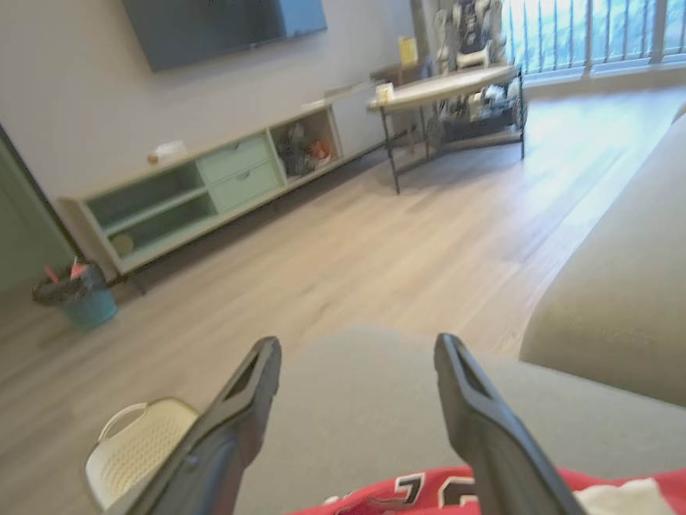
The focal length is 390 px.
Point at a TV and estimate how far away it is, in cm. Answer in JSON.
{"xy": [191, 30], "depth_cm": 180.9}
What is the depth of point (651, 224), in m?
0.612
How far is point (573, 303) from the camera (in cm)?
53.2
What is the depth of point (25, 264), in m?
2.252
